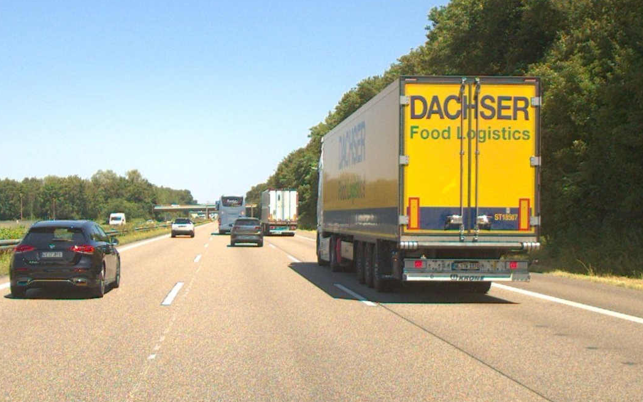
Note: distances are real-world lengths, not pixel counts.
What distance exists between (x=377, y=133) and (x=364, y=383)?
11.9 metres

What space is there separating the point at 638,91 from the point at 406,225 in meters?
20.7

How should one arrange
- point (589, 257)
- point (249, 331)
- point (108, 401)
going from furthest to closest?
1. point (589, 257)
2. point (249, 331)
3. point (108, 401)

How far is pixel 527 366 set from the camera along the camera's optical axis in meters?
10.6

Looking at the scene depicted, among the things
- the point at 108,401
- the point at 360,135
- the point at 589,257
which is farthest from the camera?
the point at 589,257

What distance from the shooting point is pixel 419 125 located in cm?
1691

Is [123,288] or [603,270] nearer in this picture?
[123,288]

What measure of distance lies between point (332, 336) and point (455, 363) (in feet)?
8.58

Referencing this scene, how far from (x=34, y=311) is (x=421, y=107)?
7.35 meters

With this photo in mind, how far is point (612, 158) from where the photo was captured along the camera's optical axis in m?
35.5

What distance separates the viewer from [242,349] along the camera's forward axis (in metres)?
11.6

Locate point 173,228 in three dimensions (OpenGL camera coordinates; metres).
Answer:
(-11.51, -2.05, -76.60)

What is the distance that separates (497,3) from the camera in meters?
53.2

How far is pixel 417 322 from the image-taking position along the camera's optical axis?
14979 mm

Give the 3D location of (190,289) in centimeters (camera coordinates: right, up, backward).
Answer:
(-282, -183, -2121)

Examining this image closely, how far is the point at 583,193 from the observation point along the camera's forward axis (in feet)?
125

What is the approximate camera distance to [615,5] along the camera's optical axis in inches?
1693

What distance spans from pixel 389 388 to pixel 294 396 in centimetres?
97

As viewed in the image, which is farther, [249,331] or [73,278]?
[73,278]

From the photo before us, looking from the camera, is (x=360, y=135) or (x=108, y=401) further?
(x=360, y=135)

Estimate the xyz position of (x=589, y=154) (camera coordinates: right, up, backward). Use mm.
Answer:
(10347, 1705, -39622)

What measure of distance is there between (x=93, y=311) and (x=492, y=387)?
8.70 meters

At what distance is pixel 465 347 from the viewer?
12090 millimetres
